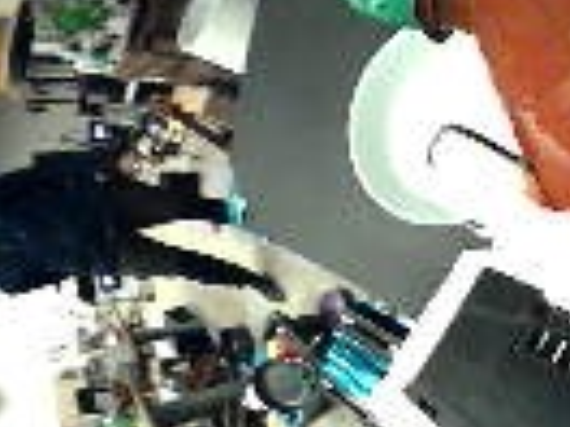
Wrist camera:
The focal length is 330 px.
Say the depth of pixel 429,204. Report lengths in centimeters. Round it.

Looks like 30cm.

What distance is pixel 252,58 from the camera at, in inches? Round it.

Looks like 24in.

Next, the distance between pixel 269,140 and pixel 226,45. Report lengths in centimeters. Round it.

Best guess: 63cm.

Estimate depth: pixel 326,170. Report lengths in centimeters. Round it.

Pixel 326,170 sits about 45cm away.

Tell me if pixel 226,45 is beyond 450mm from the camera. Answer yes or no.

yes

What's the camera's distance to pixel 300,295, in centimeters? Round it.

It's about 204cm away.

